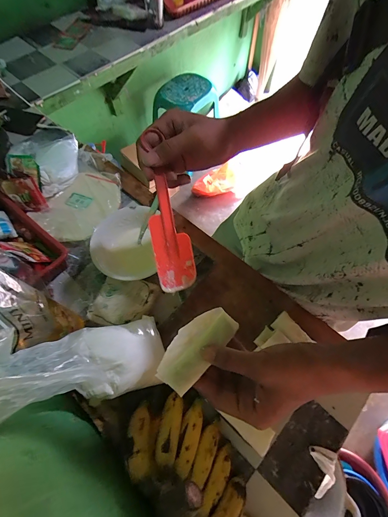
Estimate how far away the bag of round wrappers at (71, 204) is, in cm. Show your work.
Edge pixels: (48, 234), (118, 178)
Real size: about 19.7 cm
Size in pixels = sqrt((118 - 48)^2 + (234 - 178)^2) = 90 px
Focal length: about 270 px
Distance from the camera = focal length * real size / size in pixels = 270 * 19.7 / 90 = 59.1 cm
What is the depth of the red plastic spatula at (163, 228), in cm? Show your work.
Edge pixels: (158, 173), (180, 290)
Real size: about 14.7 cm
Size in pixels = sqrt((180 - 158)^2 + (290 - 173)^2) = 119 px
Distance from the camera = focal length * real size / size in pixels = 270 * 14.7 / 119 = 33.4 cm
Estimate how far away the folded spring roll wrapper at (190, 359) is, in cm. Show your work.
Edge pixels: (224, 311), (165, 383)
Real size: about 10.6 cm
Size in pixels = sqrt((224 - 165)^2 + (383 - 311)^2) = 93 px
Distance from the camera = focal length * real size / size in pixels = 270 * 10.6 / 93 = 30.8 cm
